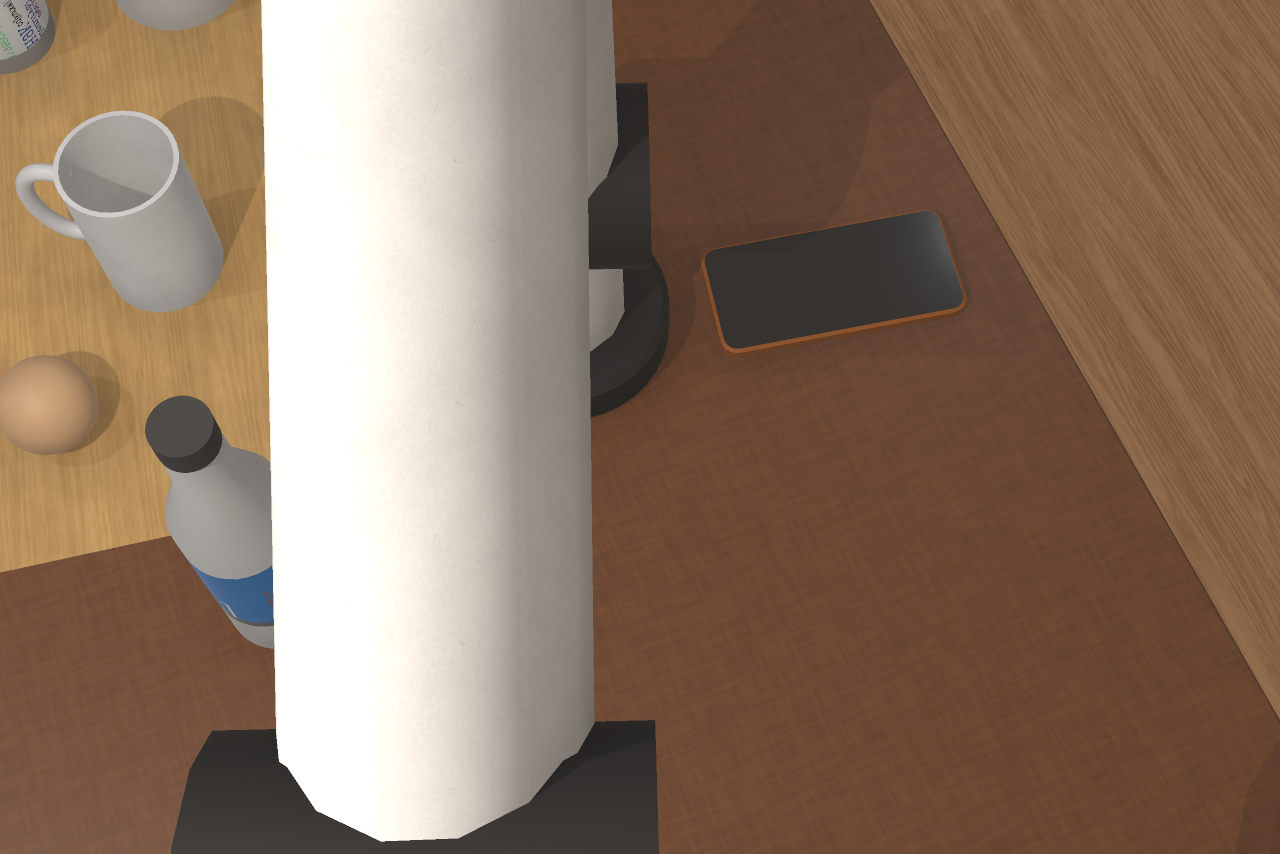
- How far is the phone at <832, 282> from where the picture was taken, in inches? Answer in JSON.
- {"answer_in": 41.5}
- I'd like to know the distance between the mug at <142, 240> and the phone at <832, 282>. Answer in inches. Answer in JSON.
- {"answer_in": 15.7}
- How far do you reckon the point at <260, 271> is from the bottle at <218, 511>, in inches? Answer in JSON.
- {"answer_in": 11.2}
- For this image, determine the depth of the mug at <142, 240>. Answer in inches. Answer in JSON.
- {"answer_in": 38.8}
